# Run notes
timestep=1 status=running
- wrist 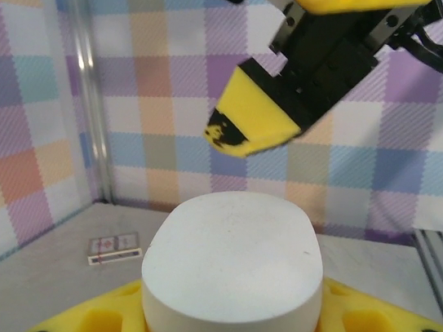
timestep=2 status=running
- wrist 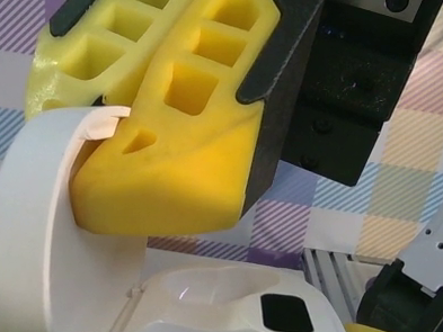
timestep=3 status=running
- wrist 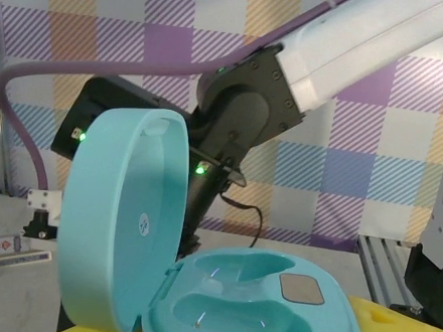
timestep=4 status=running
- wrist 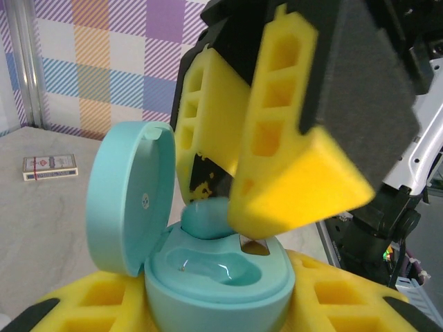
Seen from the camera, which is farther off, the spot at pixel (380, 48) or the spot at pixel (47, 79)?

The spot at pixel (47, 79).

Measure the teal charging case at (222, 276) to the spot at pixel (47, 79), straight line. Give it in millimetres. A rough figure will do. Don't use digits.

Eight hundred twenty-one millimetres.

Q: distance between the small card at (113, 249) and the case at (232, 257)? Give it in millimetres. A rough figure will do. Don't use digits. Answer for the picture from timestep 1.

Five hundred fifty-two millimetres.

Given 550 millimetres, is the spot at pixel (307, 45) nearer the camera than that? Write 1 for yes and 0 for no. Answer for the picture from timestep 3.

1

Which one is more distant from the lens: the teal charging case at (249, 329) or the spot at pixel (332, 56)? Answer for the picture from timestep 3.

The spot at pixel (332, 56).

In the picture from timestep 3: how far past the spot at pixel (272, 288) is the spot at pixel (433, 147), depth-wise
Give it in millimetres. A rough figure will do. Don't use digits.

Five hundred ninety-nine millimetres.

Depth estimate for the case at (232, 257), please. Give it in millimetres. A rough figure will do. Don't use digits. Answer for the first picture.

Sixty-four millimetres.

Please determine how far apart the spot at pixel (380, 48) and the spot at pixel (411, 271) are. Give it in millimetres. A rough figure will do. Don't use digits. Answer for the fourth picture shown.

Five hundred five millimetres.

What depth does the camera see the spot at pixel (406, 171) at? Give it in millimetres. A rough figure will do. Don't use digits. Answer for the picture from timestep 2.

Six hundred ninety-three millimetres.

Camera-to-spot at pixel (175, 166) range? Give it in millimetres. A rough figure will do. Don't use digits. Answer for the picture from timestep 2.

Seventy-four millimetres.

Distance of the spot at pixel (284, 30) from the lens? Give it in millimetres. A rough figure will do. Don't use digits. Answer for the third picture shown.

Two hundred ninety-one millimetres.

